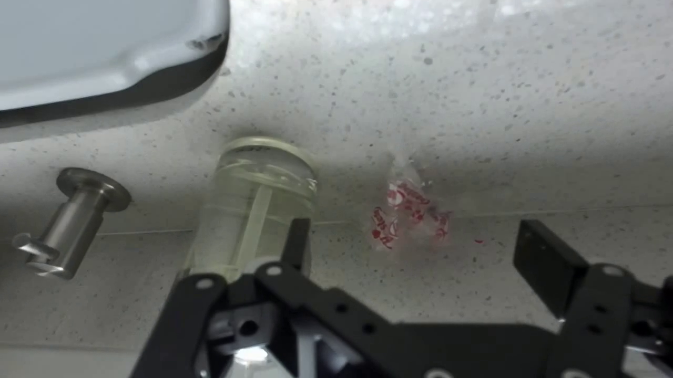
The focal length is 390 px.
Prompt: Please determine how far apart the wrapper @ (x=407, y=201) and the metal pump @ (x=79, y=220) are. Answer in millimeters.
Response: 237 mm

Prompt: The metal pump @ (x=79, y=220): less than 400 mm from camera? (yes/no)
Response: yes

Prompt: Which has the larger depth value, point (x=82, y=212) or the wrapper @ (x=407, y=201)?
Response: point (x=82, y=212)

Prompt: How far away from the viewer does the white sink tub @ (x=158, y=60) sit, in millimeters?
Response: 238 mm

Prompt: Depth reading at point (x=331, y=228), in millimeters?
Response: 313 mm

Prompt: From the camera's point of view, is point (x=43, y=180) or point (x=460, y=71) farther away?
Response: point (x=43, y=180)

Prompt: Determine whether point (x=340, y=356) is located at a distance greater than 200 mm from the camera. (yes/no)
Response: no

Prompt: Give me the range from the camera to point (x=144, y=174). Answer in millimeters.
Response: 286 mm

